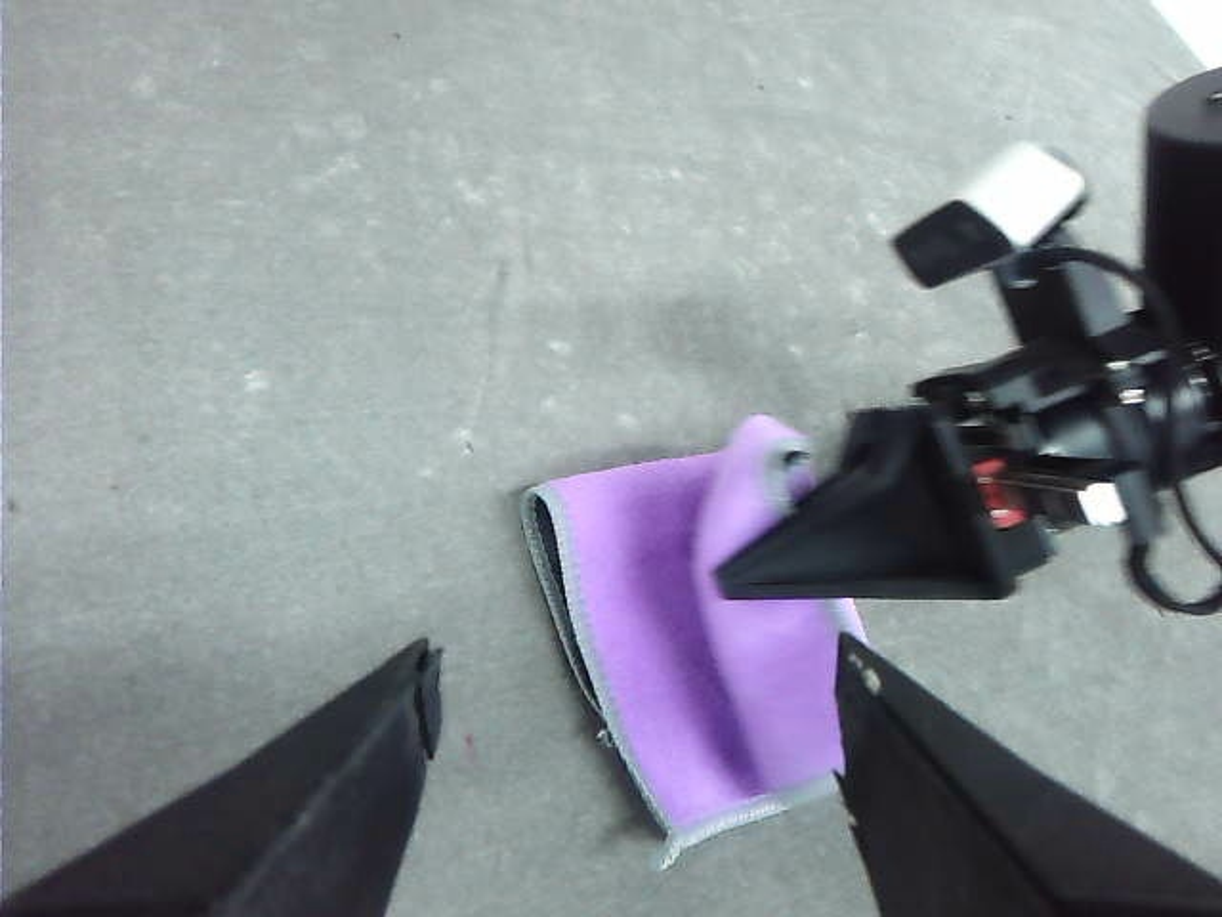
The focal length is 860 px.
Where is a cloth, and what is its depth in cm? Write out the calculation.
Position in the image: (711, 688)
Edge pixels: (657, 461), (769, 812)
Apparent span = sqrt((769 - 657)^2 + (812 - 461)^2) = 368 px
Physical span ≈ 13.5 cm
Distance from the camera = focal length * physical span / apparent span = 860 * 13.5 / 368 = 31.5 cm
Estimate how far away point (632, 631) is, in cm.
31.1
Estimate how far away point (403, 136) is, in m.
0.41
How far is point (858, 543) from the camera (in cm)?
26.4
